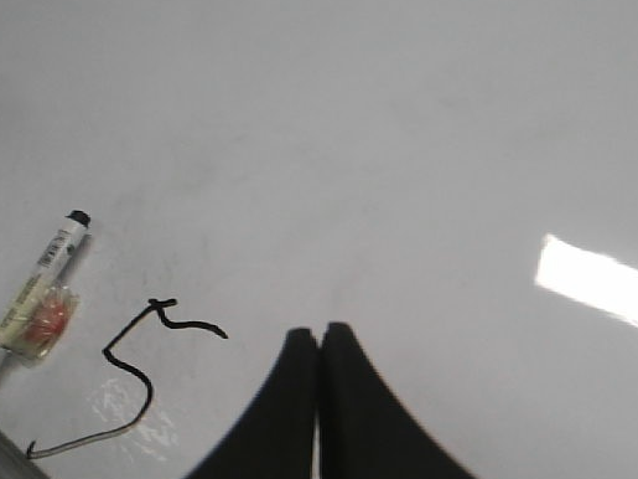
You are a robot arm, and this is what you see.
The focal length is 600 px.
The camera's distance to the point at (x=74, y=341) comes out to 38.7 centimeters.
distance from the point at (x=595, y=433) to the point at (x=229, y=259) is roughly 22.0 centimeters
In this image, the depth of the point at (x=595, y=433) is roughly 29.0 centimeters.
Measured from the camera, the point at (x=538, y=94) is 37.5 centimeters away.
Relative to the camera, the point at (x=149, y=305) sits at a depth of 38.3 centimeters.
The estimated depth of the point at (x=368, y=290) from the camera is 34.8 centimeters.
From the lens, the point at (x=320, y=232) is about 37.3 centimeters away.
